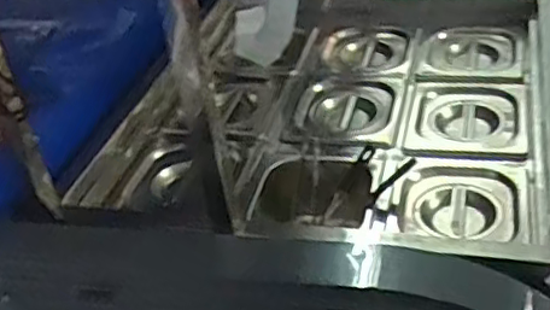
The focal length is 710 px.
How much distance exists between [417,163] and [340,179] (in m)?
0.105

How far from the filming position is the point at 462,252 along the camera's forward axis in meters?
0.721

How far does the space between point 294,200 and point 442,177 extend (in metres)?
0.201

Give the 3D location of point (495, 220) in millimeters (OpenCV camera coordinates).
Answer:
(258, 76, 832)

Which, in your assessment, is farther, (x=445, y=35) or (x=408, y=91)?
(x=445, y=35)

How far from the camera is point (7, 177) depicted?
28.57 inches

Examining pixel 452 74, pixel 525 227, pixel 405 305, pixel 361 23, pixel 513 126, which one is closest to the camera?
pixel 405 305

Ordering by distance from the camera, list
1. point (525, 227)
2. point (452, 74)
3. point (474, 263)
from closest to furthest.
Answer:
point (474, 263)
point (525, 227)
point (452, 74)

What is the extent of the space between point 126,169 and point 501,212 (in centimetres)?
48.3

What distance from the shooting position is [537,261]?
693 millimetres

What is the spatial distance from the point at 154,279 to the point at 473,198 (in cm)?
39.9

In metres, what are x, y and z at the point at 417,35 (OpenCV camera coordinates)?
(0.273, -0.228, 1.352)

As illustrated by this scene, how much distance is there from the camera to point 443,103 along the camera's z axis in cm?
105.2

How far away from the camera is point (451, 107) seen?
1037mm

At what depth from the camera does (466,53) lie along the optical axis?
3.904 ft

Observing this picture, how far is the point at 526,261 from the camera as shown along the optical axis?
2.293 ft

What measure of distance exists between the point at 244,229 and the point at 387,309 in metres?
0.203

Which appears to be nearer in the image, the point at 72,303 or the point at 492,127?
the point at 72,303

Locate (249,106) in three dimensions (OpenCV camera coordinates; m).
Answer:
(-0.039, -0.072, 1.064)

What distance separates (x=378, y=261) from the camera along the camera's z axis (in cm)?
68.5

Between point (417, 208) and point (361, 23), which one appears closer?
point (417, 208)

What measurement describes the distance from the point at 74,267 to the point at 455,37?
0.773m

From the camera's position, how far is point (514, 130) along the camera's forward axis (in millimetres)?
978
